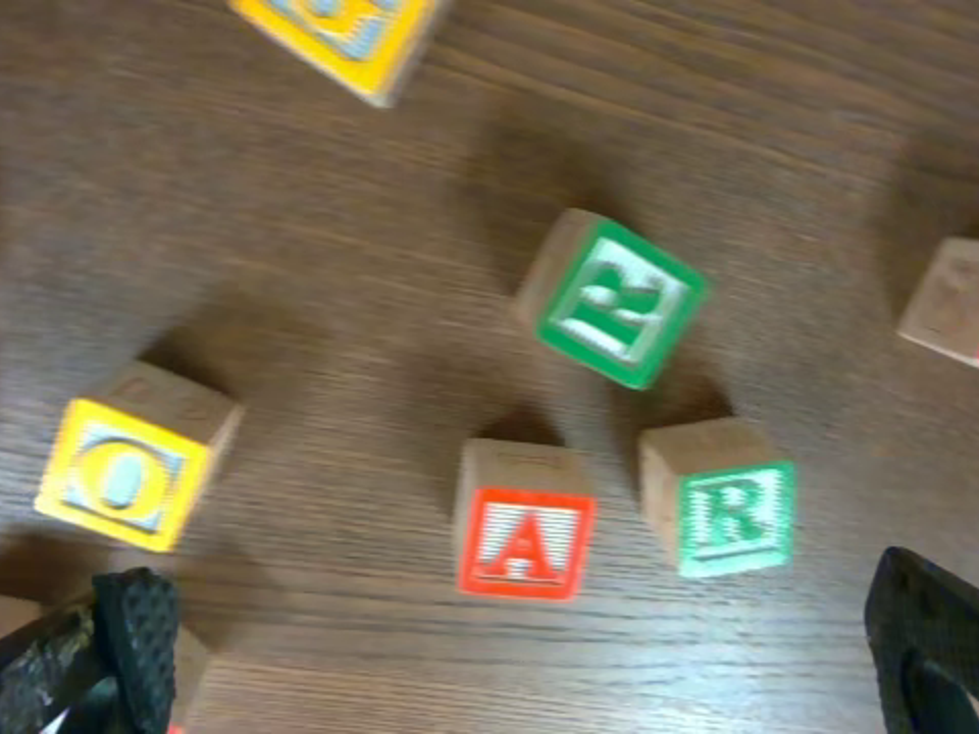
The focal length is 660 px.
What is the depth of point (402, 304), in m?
0.174
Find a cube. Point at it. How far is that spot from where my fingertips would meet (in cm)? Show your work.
Where the fingertips would meet: pixel (494, 602), depth ~ 9.5 cm
Cube: pixel (714, 472), depth ~ 16.4 cm
Ahead = object depth - fingertip depth = 16.4 - 9.5 = 6.9 cm
Right of the fingertips ~ 5.4 cm
Down from the fingertips ~ -0.8 cm
Straight-line distance = sqrt(ahead**2 + right**2 + down**2) = sqrt(6.9**2 + 5.4**2 + (-0.8)**2) = 8.8 cm
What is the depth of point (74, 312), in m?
0.166
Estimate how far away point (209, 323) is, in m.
0.170
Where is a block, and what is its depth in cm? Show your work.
Location: (610, 296)
Opposite edges: (572, 357), (642, 240)
Size in the image = sqrt((642 - 572)**2 + (357 - 240)**2) = 136 px
Actual size ~ 3.0 cm
Distance from the camera = focal length * actual size / size in the image = 660 * 3.0 / 136 = 14.6 cm
